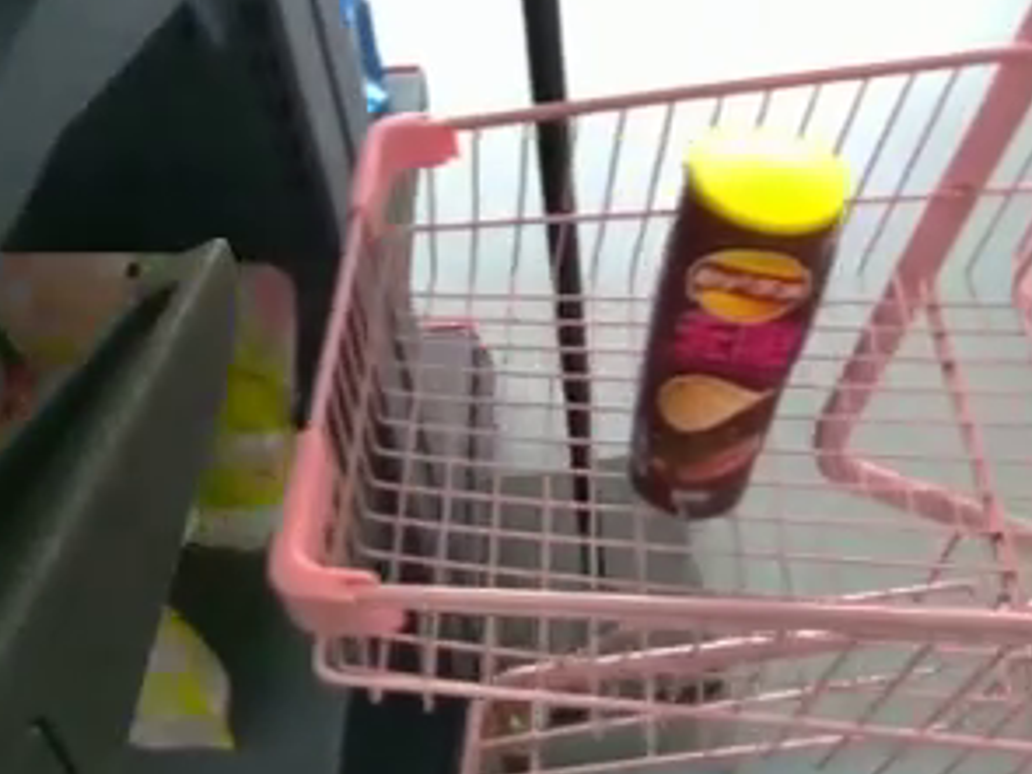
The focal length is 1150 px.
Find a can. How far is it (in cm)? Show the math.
Location: (767, 183)
Opposite edges: (655, 309), (802, 342)
Span in the image = √((802 - 655)² + (342 - 309)²) = 151 px
Physical span ≈ 6.1 cm
Depth = focal length · physical span / span in the image = 1150 · 6.1 / 151 = 46.5 cm
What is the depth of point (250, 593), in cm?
59.4
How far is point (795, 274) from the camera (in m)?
0.436
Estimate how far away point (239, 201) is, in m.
0.544
